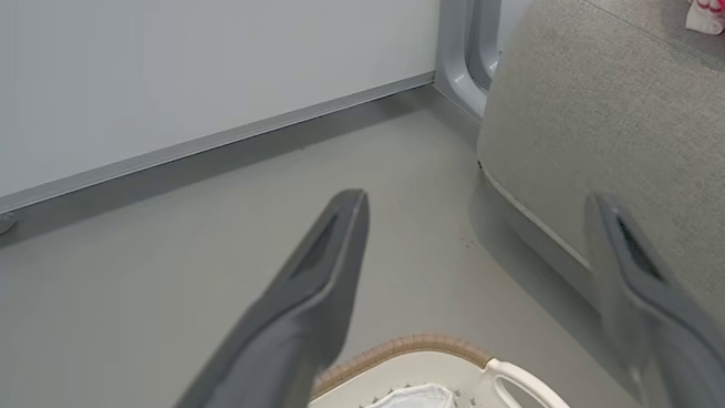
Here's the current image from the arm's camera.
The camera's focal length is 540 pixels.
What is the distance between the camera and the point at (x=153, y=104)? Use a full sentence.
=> The camera is separated from the point at (x=153, y=104) by 61.3 cm.
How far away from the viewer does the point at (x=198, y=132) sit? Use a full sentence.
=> In this image, the depth of the point at (x=198, y=132) is roughly 66.1 cm.
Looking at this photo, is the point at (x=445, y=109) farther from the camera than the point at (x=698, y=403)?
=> yes
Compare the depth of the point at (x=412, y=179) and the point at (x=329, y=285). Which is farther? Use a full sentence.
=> Of the point at (x=412, y=179) and the point at (x=329, y=285), the one sitting further away is the point at (x=412, y=179).
